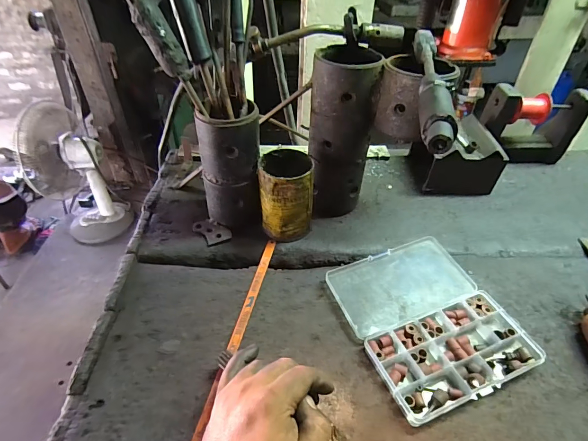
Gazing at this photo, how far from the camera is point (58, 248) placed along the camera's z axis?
169.3 centimetres

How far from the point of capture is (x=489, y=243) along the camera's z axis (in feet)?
1.73

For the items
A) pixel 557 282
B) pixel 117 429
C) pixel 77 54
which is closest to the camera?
pixel 117 429

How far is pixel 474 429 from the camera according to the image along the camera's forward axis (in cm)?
34.5

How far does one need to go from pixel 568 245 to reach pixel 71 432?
658mm

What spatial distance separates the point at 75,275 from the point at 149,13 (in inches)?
64.98

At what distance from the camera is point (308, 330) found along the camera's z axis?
0.42 m

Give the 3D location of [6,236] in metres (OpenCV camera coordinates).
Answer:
(-1.537, 0.087, 1.902)

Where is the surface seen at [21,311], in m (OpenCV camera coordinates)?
(-0.987, 0.328, 1.288)

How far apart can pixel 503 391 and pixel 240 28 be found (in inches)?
19.80

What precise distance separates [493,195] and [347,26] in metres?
0.38

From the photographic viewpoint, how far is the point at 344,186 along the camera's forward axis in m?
0.53

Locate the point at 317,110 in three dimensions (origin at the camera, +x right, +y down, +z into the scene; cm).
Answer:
(3.2, -14.6, 46.9)

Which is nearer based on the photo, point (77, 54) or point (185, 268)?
point (185, 268)

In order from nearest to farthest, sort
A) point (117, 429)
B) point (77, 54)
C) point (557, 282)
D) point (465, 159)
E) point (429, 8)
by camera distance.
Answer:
point (117, 429) → point (557, 282) → point (465, 159) → point (429, 8) → point (77, 54)

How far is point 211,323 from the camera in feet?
1.41

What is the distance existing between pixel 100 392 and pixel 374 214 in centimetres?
42.7

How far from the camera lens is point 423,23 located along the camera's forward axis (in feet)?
2.65

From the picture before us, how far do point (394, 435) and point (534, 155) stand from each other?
606 mm

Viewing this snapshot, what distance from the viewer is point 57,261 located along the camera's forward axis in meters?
1.68

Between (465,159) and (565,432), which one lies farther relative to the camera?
(465,159)

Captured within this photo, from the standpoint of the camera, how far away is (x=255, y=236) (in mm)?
525

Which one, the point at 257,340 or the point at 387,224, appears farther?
the point at 387,224
